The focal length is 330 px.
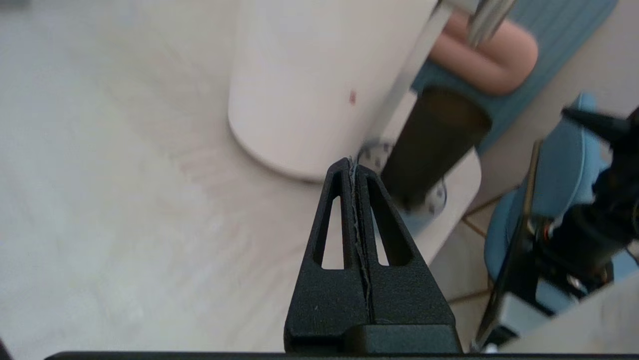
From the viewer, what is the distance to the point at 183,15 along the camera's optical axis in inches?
23.57

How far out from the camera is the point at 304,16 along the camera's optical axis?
0.865ft

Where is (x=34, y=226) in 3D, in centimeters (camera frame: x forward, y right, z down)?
(28.6, -25.4, 3.8)

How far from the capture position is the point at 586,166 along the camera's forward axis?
687 mm

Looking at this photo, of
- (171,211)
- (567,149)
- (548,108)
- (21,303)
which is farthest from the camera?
(548,108)

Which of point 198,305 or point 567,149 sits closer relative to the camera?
point 198,305

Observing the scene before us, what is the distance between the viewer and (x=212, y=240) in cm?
32.6

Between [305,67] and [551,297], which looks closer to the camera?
[305,67]

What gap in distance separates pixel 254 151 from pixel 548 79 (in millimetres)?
1177

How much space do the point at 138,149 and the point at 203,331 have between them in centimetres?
22.2

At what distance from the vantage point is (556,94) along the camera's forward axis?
1135mm

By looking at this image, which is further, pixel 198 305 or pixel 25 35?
pixel 25 35

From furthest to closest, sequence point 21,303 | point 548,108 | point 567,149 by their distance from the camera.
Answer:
point 548,108, point 567,149, point 21,303

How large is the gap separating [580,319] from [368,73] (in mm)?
272

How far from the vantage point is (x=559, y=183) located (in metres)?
0.749

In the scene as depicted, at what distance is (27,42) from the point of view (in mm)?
437

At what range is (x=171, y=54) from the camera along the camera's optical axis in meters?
0.510

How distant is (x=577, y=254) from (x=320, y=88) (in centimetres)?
46.9

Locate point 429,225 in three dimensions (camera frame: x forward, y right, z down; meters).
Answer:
(0.433, 0.145, 0.056)

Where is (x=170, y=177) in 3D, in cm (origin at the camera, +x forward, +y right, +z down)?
(36.1, -16.6, -0.7)

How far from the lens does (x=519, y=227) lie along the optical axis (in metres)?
0.571

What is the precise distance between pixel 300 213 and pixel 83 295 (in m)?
0.214

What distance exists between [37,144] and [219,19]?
410mm
